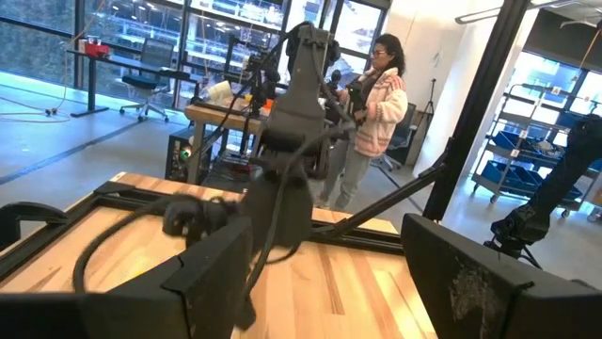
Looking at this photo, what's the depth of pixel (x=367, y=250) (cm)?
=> 72.2 cm
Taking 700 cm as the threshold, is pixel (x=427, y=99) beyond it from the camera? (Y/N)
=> N
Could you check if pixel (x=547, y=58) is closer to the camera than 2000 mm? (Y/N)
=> N
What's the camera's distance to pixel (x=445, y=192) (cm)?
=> 69.3 cm
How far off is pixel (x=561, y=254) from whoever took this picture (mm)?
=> 3385 mm
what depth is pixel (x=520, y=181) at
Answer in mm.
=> 4342 mm
